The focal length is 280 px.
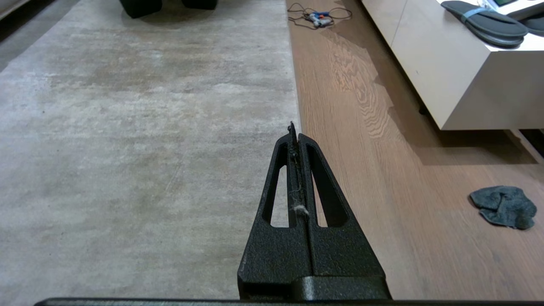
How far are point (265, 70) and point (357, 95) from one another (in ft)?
1.486

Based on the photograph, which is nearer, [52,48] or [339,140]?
[339,140]

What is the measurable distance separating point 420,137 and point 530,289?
559mm

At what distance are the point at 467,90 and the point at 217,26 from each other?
1353 millimetres

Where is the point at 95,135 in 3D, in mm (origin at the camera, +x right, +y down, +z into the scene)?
(-676, -76, 1042)

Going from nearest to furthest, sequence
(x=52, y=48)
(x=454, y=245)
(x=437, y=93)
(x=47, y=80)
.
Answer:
(x=454, y=245), (x=437, y=93), (x=47, y=80), (x=52, y=48)

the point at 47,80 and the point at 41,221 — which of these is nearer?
the point at 41,221

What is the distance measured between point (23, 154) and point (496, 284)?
5.086 ft

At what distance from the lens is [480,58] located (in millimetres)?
757

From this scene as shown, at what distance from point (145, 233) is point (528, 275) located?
1.065m

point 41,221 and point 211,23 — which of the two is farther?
point 211,23

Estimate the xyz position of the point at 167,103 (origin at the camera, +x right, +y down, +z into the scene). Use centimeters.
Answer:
(-45.0, -22.3, 117.1)

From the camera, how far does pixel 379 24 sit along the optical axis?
1.426m

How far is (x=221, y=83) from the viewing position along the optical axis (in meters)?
1.273

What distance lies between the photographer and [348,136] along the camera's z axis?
1.070 metres

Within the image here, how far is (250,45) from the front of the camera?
1.497 meters

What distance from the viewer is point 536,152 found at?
102.7 cm

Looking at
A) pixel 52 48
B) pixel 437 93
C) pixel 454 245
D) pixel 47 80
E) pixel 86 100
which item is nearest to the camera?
pixel 454 245

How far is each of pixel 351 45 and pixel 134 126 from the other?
47.24 inches

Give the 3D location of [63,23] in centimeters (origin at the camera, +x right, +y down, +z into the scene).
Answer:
(-124.6, -78.8, 162.3)

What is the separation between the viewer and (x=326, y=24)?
1.689m

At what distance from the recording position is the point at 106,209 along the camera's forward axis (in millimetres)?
846

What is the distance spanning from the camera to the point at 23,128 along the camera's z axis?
1.061 m
